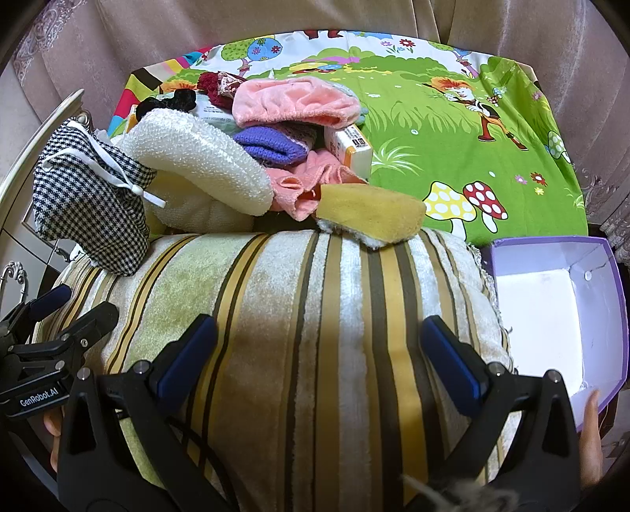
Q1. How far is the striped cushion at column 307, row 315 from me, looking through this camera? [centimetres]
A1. 10.6 centimetres

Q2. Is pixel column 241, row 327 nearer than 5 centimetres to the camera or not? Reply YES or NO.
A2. NO

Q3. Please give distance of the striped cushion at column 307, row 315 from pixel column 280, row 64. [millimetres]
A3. 617 millimetres

